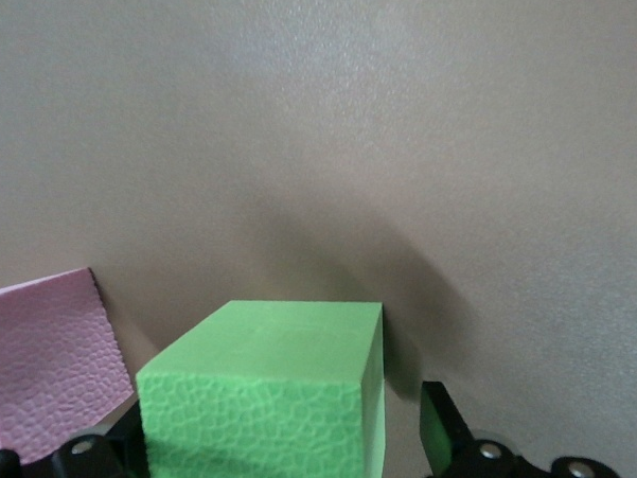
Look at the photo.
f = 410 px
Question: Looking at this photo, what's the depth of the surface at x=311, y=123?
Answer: 14.4 cm

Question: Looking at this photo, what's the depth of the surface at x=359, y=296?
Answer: 15.2 cm

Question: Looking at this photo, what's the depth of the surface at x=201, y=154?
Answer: 15.5 cm

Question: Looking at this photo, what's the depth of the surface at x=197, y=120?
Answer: 15.3 cm

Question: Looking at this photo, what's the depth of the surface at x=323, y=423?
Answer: 9.8 cm

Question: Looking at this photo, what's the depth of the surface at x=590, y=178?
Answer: 12.8 cm

